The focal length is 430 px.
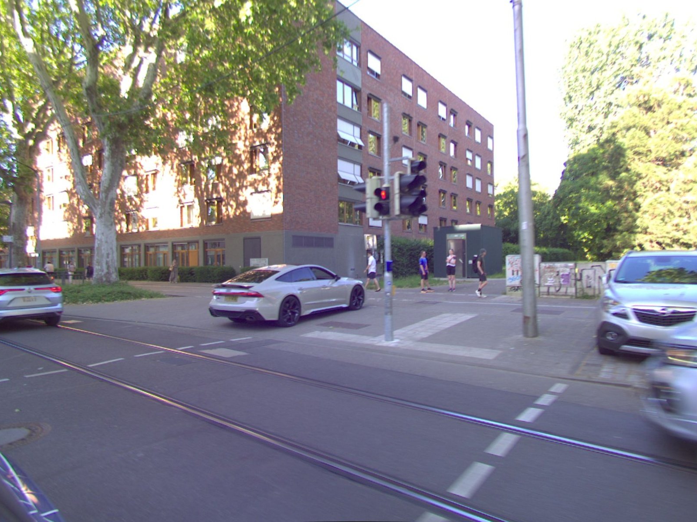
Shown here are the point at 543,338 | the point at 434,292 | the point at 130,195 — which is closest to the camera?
the point at 543,338

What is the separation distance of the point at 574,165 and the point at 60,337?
138 feet

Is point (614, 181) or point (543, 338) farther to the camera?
point (614, 181)

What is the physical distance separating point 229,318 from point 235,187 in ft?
73.4

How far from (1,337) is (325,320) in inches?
283

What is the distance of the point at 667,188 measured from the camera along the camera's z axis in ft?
103

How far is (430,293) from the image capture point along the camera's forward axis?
58.9 ft

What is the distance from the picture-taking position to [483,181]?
59.4 meters

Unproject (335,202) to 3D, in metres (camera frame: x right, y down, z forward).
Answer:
(-0.97, -4.30, 32.54)

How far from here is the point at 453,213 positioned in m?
50.9

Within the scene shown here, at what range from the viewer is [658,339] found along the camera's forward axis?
5730 millimetres

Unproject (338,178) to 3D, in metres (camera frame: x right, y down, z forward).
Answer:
(-0.76, -6.22, 33.56)

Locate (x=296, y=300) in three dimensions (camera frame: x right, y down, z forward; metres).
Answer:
(-1.26, 0.95, 10.63)

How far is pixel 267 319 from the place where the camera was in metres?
9.78

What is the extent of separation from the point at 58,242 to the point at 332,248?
3425cm

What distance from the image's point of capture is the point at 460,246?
2358cm

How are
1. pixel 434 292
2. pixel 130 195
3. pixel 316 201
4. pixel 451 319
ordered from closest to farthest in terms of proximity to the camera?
pixel 451 319
pixel 434 292
pixel 316 201
pixel 130 195

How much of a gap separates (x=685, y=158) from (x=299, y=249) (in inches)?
1221

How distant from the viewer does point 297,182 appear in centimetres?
2915

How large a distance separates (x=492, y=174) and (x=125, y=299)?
56.3 metres

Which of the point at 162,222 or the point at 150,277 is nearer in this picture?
the point at 150,277

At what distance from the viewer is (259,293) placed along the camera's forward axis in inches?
383

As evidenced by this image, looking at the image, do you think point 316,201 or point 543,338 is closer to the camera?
point 543,338
